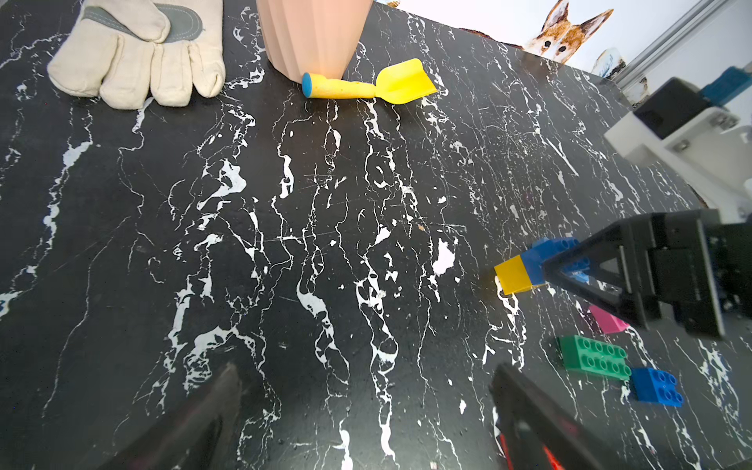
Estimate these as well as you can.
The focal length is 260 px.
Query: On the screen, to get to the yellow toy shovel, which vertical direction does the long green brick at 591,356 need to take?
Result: up
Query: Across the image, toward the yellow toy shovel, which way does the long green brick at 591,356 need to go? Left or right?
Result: left
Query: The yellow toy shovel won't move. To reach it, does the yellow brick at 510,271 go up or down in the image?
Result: up
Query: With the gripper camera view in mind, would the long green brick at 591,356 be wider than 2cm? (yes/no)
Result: yes
